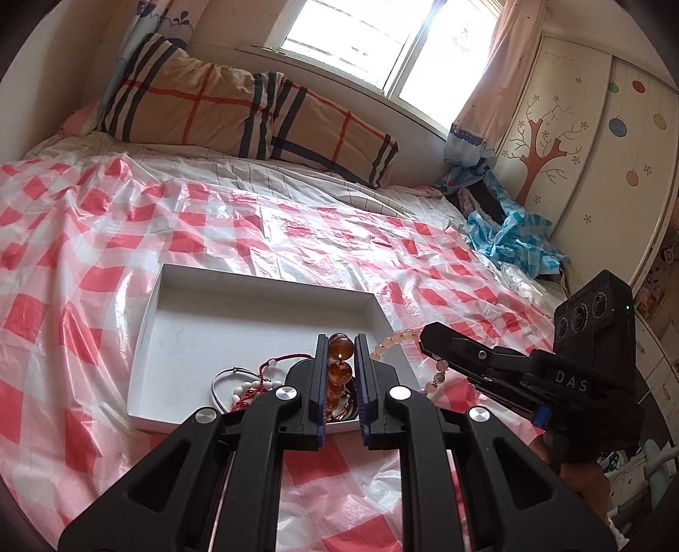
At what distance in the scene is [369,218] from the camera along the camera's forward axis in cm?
73.5

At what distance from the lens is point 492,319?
525 millimetres

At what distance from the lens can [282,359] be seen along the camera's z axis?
262 mm

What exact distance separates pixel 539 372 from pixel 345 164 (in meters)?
1.02

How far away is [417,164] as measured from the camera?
1.27 meters

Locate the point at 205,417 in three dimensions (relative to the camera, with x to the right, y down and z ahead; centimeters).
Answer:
(-4.1, 4.4, 6.5)

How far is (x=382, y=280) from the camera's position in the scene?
0.47 metres

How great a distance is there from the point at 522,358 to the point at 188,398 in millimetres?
252

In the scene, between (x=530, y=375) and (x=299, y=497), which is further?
(x=299, y=497)

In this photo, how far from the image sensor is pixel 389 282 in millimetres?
477

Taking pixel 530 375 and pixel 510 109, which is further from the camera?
pixel 510 109

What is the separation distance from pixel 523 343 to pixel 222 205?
753 millimetres

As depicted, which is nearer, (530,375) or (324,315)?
(530,375)

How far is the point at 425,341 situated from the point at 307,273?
288 millimetres

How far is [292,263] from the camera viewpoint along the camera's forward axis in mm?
426

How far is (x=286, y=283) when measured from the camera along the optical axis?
0.33 metres

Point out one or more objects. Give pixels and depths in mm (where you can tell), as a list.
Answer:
- red-and-white checked plastic sheet (296, 237): 518 mm
- plaid pillow (237, 115): 699 mm
- amber bead bracelet (340, 372)
- shallow white box (237, 314): 291 mm
- wardrobe (594, 139)

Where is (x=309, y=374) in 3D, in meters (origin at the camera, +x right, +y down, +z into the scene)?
(-0.011, 0.037, 0.094)
